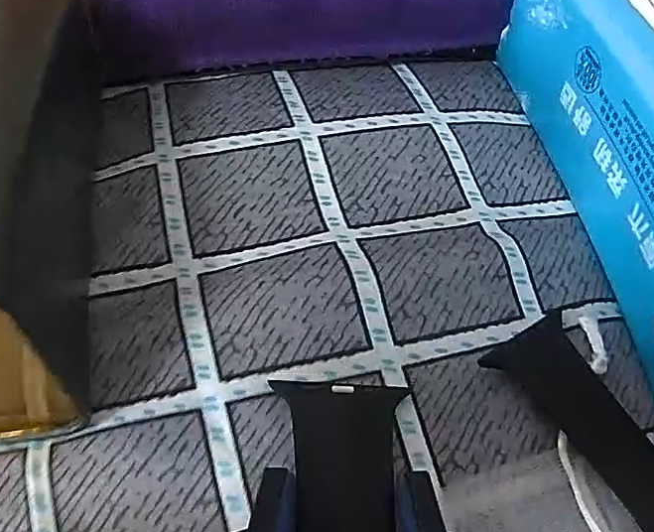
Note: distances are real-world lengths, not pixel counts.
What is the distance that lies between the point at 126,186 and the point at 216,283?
0.142ft

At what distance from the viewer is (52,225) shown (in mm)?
117

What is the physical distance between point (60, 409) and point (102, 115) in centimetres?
10.0

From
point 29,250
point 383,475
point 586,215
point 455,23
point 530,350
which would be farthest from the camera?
point 455,23

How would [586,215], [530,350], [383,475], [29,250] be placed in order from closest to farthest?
[29,250]
[383,475]
[530,350]
[586,215]

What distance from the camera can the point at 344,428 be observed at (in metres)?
0.128

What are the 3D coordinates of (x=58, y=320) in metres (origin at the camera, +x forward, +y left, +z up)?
(0.113, 0.054, -0.010)

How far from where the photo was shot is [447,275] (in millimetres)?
159

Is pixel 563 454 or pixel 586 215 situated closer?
pixel 563 454

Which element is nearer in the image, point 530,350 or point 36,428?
point 36,428

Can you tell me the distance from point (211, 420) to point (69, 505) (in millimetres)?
38

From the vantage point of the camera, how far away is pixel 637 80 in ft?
0.445

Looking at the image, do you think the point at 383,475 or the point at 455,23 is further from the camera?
the point at 455,23

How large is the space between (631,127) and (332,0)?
3.89 inches

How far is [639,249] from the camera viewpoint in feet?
0.477

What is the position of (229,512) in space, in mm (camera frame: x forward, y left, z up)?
(119, 21, -51)

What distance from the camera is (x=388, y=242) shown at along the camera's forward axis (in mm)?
163

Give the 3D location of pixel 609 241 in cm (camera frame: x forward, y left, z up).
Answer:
(15.9, -7.9, 0.8)

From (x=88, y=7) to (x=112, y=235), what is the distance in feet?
0.224

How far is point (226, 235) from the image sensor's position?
0.526 ft

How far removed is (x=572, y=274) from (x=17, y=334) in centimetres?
14.0

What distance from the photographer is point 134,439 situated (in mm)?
127

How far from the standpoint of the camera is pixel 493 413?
0.138 metres
